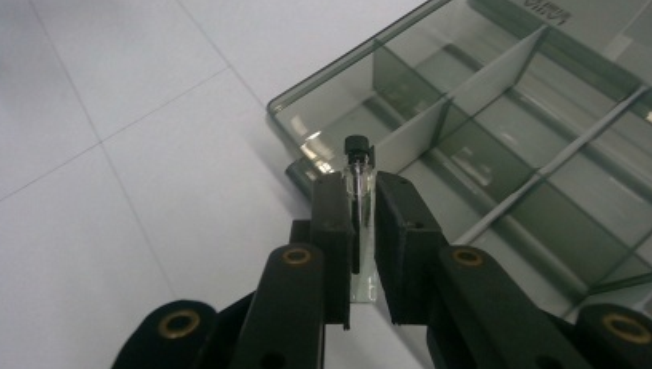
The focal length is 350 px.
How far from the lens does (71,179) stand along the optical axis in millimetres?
201

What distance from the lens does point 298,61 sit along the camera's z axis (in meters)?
0.222

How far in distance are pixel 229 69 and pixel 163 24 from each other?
7.2cm

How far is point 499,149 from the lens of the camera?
0.139 metres

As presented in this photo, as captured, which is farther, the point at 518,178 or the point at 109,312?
the point at 109,312

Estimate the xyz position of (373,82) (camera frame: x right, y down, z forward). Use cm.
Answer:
(2.6, -5.7, 19.4)

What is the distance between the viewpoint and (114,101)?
0.731ft

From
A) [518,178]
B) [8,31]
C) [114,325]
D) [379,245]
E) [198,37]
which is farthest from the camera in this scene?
[8,31]

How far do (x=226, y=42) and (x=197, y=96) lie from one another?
4.7 cm

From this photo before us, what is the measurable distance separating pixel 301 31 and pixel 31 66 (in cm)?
19.2

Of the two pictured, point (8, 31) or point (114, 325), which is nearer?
point (114, 325)

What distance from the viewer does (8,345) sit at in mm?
164

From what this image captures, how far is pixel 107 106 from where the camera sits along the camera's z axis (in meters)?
0.222

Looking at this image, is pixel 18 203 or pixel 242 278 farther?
pixel 18 203

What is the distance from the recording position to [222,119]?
8.20 inches

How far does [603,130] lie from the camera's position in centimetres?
15.8

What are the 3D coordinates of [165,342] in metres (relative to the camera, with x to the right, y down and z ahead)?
(-0.024, 0.024, 0.052)

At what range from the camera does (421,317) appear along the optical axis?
0.076 m

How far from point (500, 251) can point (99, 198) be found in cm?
21.0

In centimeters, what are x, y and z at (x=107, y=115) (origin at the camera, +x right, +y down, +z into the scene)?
(-13.7, -4.3, 21.8)

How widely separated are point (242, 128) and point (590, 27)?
217mm

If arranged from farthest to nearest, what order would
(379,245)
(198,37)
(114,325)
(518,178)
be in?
(198,37)
(114,325)
(518,178)
(379,245)

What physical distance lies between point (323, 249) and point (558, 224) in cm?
11.1
